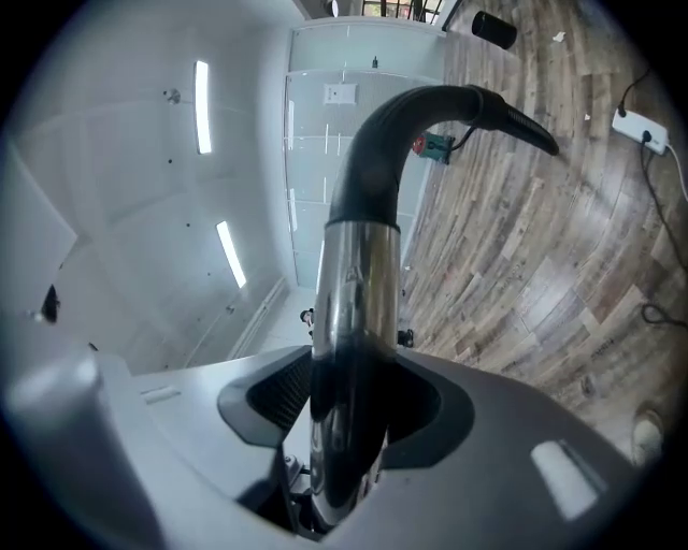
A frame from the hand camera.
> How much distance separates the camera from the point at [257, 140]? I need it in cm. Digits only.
224.0
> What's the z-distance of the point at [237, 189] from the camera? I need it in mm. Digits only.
2858
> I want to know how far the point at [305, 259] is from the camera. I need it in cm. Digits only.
362.1
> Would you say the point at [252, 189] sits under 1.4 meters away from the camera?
nope
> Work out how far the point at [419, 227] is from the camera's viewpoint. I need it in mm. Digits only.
2471
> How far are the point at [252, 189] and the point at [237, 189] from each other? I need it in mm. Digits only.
420
